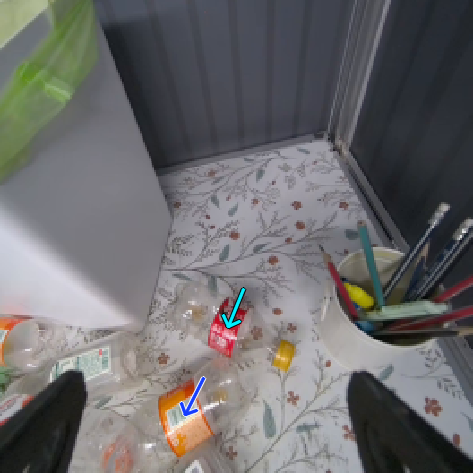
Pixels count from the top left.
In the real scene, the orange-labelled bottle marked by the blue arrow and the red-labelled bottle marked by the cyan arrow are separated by 9 cm, point to point.
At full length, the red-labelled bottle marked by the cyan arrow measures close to 16 cm.
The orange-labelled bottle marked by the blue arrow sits 27 cm from the camera.
